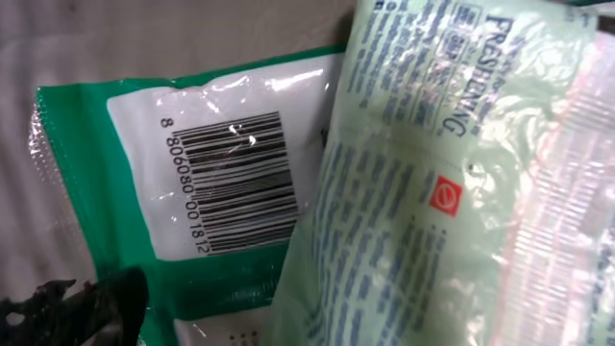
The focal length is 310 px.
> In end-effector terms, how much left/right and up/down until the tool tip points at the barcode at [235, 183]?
2.8 cm left / 1.4 cm up
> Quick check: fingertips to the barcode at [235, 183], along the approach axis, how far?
Roughly 4.0 cm
